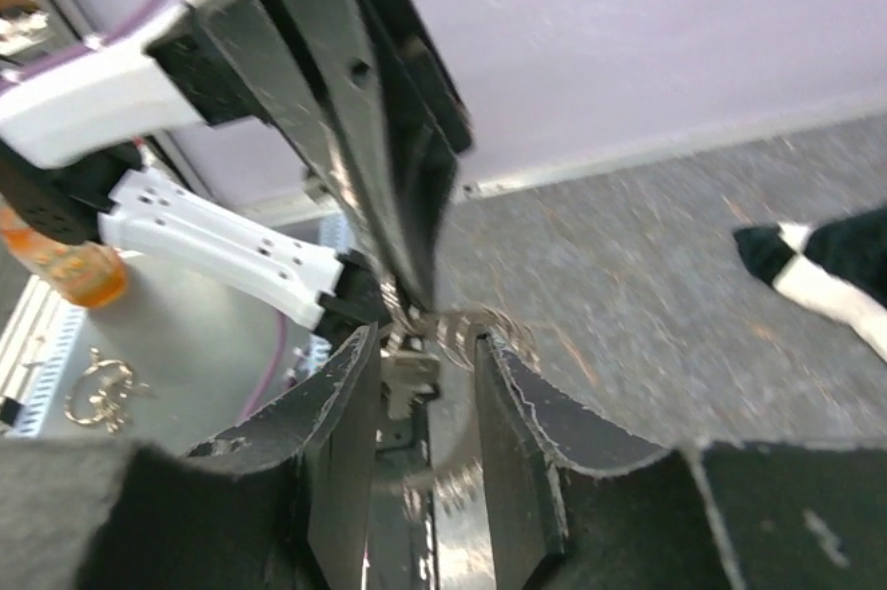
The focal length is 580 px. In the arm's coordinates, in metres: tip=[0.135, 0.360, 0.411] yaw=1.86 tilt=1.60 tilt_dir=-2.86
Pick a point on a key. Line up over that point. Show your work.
Key: pixel (409, 369)
Spot straight below the gripper: below the image
Gap right in the image ~ -0.018 m
Gap up in the image ~ 0.021 m
Image right, in the arm's axes = (cos(yaw), sin(yaw)) = (cos(1.86), sin(1.86)) = (-0.285, 0.958)
Image up, in the arm's axes = (-sin(yaw), cos(yaw)) = (-0.958, -0.285)
Move = gap right * image right + gap up * image up = -0.018 * (-0.285, 0.958) + 0.021 * (-0.958, -0.285) = (-0.015, -0.023) m
New position = tip + move = (0.135, 0.360) + (-0.015, -0.023) = (0.120, 0.337) m
Length of the move = sqrt((-0.015)**2 + (-0.023)**2) = 0.027 m
Lined up before the move (within 0.02 m)? 0.027 >= 0.02, so no
